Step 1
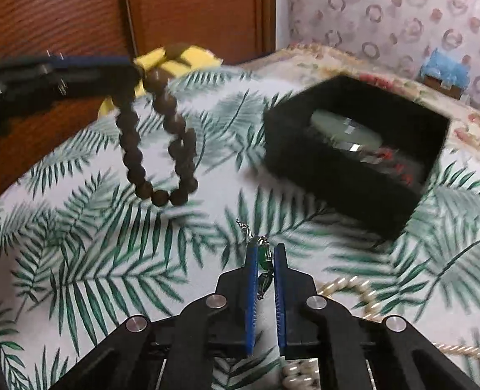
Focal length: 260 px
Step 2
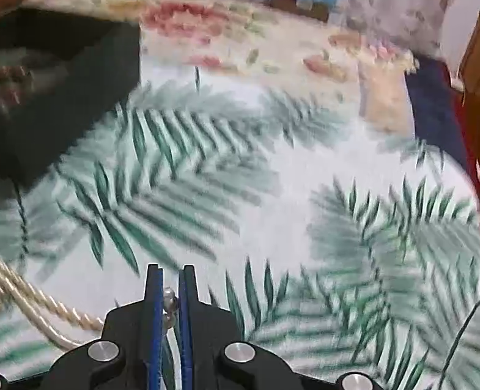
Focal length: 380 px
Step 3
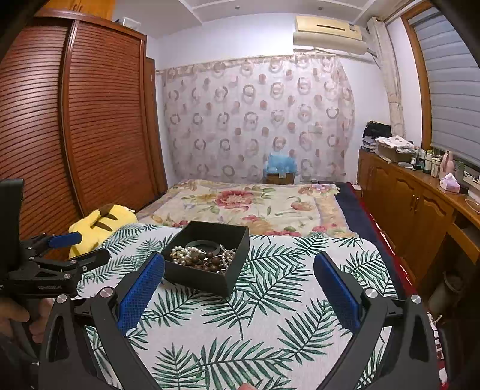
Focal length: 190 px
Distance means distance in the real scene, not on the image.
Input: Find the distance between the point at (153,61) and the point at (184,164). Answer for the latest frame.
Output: Close to 1533 mm.
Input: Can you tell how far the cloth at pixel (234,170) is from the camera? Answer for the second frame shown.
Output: Maybe 232 mm.
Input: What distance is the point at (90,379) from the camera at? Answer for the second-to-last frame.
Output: Depth: 67 mm.
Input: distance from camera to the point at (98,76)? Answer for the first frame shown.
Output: Looks like 98 mm.
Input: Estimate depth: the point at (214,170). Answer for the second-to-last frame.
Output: The camera is 229 mm from the point at (214,170).
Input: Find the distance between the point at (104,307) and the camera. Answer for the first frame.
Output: I'd estimate 149 mm.
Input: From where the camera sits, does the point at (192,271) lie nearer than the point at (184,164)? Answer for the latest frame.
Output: yes
